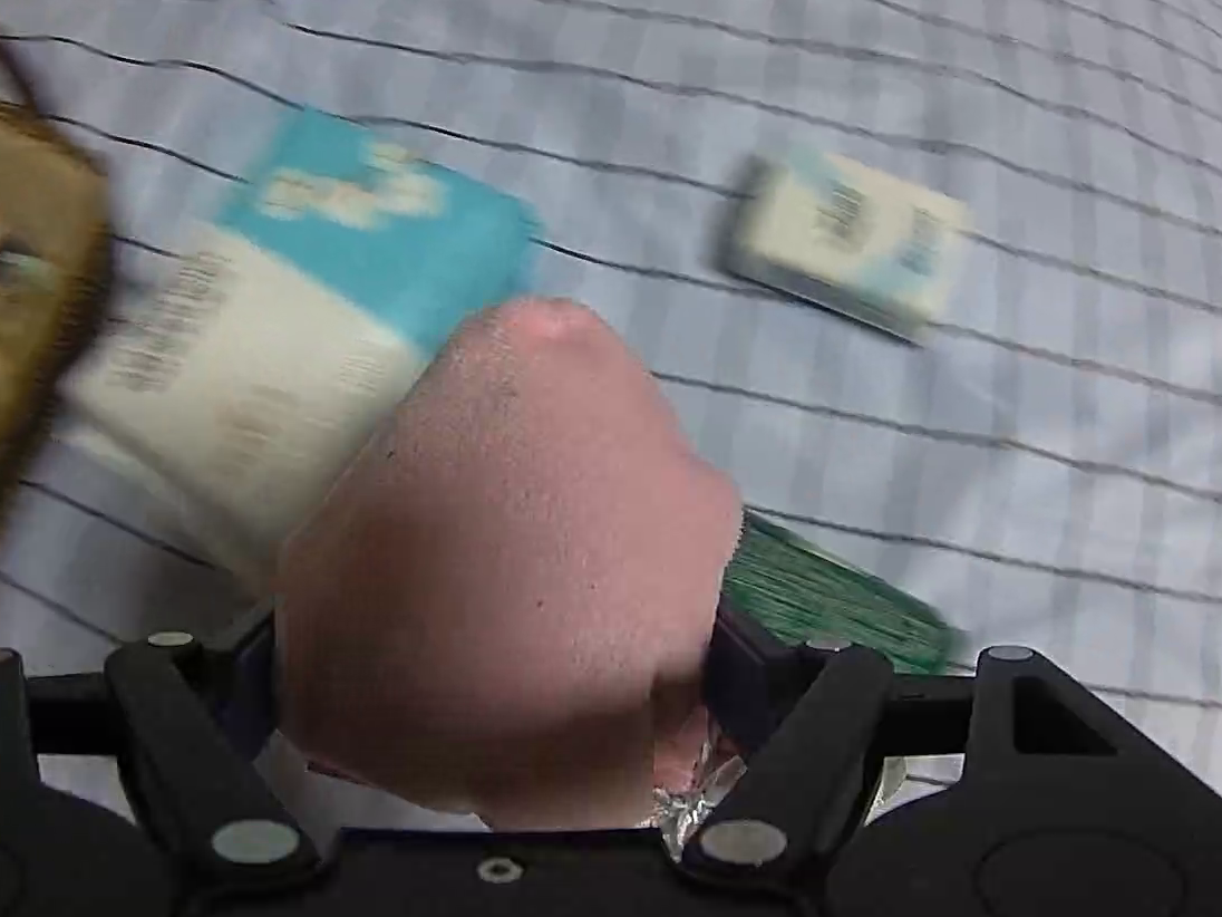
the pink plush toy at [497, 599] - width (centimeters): 6.0
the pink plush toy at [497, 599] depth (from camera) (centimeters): 11.1
